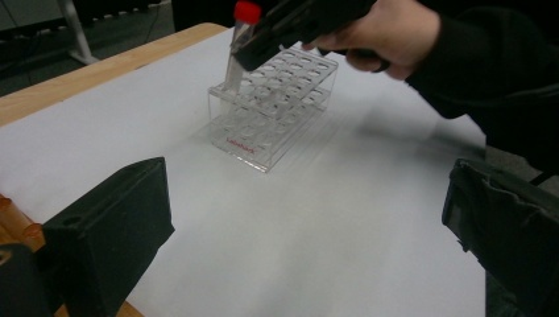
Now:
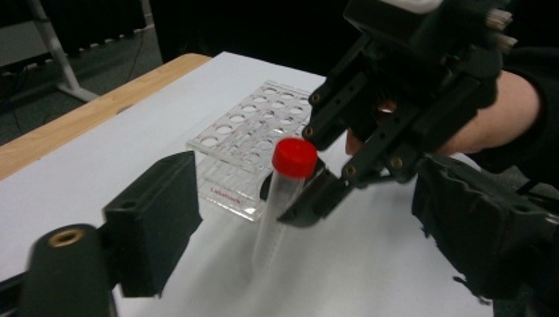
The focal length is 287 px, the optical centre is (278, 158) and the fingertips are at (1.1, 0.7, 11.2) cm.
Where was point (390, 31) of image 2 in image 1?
out of view
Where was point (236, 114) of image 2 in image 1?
[256, 71]
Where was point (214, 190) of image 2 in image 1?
[230, 140]
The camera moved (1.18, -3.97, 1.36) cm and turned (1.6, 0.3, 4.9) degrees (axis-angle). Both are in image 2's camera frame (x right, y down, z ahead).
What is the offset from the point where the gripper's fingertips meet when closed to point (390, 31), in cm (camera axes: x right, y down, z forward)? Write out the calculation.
Same point in image 1: out of view, so can't triangulate
Depth by eye ~ 12.6 cm
Right of the camera = (x - centre x) * depth / focal length = (390 - 278) * 12.6 / 287 = 4.9 cm
Down from the camera = (y - centre y) * depth / focal length = (31 - 158) * 12.6 / 287 = -5.6 cm
Offset = (right, down, depth) - fingertips = (4.9, -5.6, 12.6) - (1.1, 0.7, 11.2) = (3.8, -6.3, 1.4) cm
Would closing now pinch that exact spot? no
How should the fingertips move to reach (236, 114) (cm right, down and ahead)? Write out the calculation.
Same point in image 1: (256, 71)
Lens distortion: small
Without the rotation = (256, 71) rotated by (-1.6, -0.3, -4.9) degrees = (248, 82)
Disparity in y = 82 - 114 = -32 px
Pixels from centre = 82 - 158 = -76 px
Depth = (focal length * move down - pixels from centre * move ahead) / disparity = (287 * (-3.97) - (-76) * 1.36) / (-32) = (-1139.39 - (-103.36)) / (-32) = -1036.03 / (-32) = 32.4 cm
Right of the camera = (x - centre x) * depth / focal length = (236 - 278) * 32.4 / 287 = -4.7 cm
Down from the camera = (y - centre y) * depth / focal length = (114 - 158) * 32.4 / 287 = -5.0 cm
Offset = (right, down, depth) - fingertips = (-4.7, -5.0, 32.4) - (1.1, 0.7, 11.2) = (-5.8, -5.7, 21.2) cm
Would closing now pinch that exact spot? no
